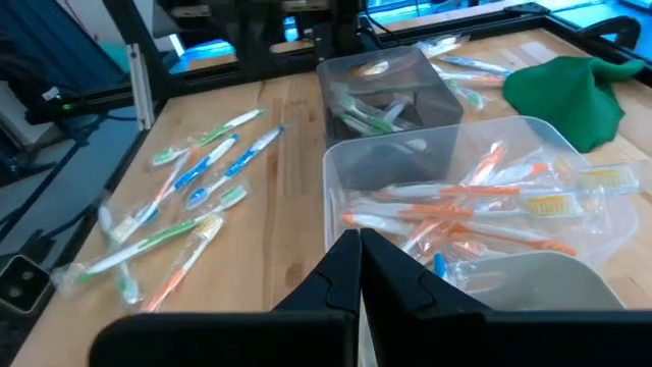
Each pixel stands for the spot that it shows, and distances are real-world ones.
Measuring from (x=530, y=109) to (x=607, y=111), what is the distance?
0.078 meters

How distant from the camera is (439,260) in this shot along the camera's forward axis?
19.5 cm

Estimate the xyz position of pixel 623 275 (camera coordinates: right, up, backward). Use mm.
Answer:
(227, -72, -255)

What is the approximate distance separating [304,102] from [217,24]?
0.214 meters

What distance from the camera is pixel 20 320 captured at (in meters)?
0.300

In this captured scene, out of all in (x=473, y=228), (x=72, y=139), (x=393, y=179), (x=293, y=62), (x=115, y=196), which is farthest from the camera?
(x=72, y=139)

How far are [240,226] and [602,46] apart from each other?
59.2 centimetres

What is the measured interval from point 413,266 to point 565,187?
0.205 m

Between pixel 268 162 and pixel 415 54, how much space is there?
0.820 feet

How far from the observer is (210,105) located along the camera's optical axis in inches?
23.19

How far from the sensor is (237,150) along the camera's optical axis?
467 millimetres

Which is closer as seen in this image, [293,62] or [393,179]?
[393,179]

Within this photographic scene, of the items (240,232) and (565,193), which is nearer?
(565,193)

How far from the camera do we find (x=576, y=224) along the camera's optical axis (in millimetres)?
208

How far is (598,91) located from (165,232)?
0.520m

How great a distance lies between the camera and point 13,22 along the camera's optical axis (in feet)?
6.792

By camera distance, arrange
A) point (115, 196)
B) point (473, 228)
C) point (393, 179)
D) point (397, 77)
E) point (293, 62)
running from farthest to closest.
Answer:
1. point (293, 62)
2. point (397, 77)
3. point (115, 196)
4. point (393, 179)
5. point (473, 228)

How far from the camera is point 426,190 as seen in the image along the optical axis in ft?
0.945

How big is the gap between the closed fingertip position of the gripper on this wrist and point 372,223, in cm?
17.4

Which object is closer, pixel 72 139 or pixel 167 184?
pixel 167 184

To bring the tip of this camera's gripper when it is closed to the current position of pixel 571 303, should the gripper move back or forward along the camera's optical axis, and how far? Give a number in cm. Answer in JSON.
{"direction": "forward", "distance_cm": 8.6}

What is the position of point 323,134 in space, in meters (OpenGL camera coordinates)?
(-0.013, 0.070, -0.466)

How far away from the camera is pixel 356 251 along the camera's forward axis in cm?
8.4

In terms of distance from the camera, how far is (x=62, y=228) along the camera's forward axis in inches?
14.89

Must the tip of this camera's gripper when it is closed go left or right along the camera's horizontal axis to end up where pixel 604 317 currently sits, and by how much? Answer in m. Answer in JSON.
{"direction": "right", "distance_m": 0.018}

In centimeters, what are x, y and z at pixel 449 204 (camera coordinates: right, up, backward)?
(9.4, -1.7, -26.4)

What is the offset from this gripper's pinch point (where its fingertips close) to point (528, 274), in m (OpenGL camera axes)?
(0.111, -0.038, -0.095)
